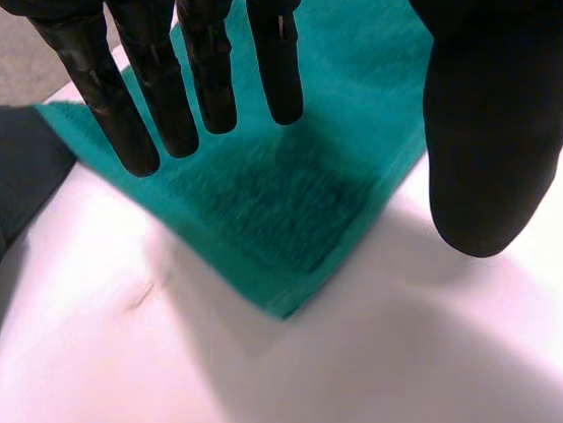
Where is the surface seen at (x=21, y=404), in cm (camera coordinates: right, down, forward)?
(-10.9, 8.1, 16.2)

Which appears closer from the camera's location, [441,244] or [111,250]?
[441,244]

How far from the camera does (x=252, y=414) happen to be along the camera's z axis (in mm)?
114

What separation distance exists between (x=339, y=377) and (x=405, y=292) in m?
0.032

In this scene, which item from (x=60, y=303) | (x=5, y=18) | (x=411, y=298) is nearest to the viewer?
(x=411, y=298)

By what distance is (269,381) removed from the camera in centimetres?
11.8

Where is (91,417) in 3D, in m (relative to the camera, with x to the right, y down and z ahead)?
(-0.068, 0.074, 0.140)

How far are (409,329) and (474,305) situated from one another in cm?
1.8

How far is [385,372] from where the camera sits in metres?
0.105

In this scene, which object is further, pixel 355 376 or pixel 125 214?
pixel 125 214

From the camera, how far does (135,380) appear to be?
142 millimetres

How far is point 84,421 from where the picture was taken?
0.461 feet

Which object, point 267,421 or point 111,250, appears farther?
point 111,250

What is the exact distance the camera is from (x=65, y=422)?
0.474 feet

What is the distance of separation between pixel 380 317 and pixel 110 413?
0.101 m

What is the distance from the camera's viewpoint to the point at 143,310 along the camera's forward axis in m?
0.166

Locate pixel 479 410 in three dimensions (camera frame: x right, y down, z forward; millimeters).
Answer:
(46, 46, 91)

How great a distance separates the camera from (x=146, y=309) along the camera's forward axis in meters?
0.165

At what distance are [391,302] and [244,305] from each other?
5.2cm

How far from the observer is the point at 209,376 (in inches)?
5.06

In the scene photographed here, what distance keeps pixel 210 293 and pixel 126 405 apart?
0.048 meters

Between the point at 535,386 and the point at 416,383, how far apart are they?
0.026 m

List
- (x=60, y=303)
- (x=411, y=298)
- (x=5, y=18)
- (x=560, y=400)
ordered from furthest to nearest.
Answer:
(x=5, y=18) → (x=60, y=303) → (x=411, y=298) → (x=560, y=400)
